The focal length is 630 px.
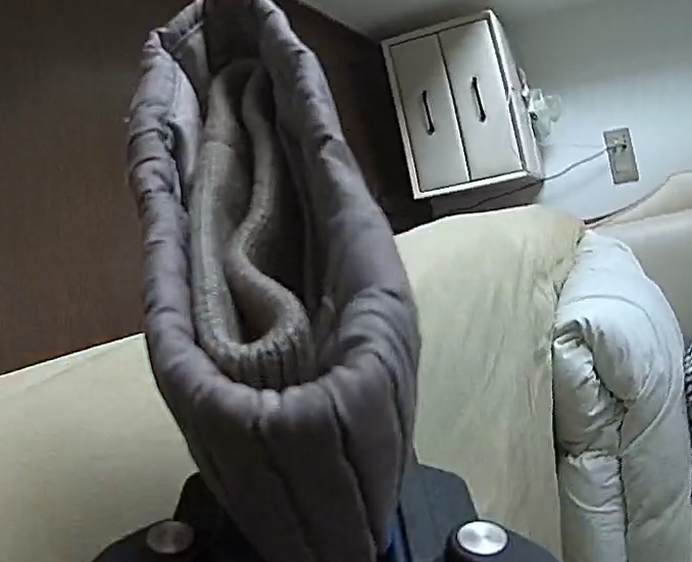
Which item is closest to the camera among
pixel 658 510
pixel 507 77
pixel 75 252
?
pixel 75 252

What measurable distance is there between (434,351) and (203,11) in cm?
32.1

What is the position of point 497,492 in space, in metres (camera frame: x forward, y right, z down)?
(0.486, 0.125, 0.174)

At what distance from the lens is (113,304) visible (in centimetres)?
83.1

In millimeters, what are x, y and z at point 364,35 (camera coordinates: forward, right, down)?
(1719, 59, -709)

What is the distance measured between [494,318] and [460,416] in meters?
0.175

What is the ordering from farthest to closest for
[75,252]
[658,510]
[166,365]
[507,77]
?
1. [507,77]
2. [658,510]
3. [75,252]
4. [166,365]

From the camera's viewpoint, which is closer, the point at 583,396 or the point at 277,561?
the point at 277,561

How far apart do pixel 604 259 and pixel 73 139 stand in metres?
1.048

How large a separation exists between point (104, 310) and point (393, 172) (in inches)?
44.40

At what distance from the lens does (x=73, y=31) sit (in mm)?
795

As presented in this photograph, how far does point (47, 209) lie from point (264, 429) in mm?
776

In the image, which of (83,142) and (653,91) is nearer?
(83,142)

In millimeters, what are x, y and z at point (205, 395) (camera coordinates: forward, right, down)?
(68, -15, 13)

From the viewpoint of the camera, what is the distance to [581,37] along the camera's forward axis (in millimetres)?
1819

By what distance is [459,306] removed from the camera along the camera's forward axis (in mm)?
473

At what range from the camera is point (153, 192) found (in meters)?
0.083

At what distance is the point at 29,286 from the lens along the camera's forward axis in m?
0.702

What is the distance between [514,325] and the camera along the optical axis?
667 millimetres

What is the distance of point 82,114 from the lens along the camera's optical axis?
806 mm

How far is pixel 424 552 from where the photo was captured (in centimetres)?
8.1

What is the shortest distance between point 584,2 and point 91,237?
1.670 metres

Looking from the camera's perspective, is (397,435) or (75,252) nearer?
(397,435)
